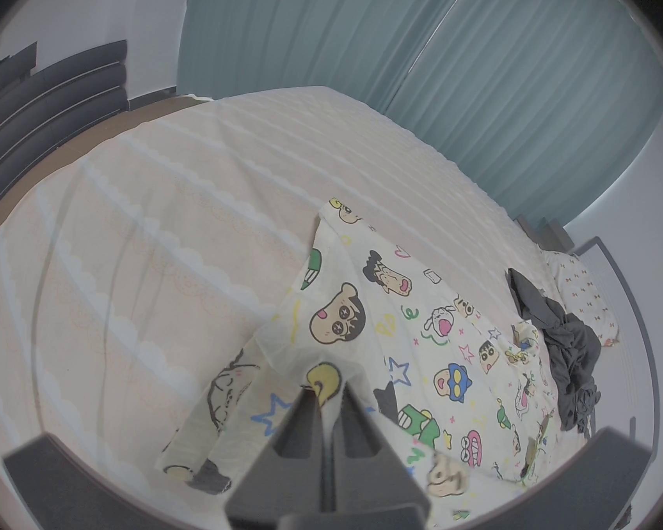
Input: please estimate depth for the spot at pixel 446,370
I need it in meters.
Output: 0.178
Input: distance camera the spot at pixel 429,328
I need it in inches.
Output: 7.8
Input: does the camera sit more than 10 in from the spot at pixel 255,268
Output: no
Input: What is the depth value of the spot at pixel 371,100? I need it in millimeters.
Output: 1012
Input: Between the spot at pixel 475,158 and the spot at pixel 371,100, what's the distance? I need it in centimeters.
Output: 74.9
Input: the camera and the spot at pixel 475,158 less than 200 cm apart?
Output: yes
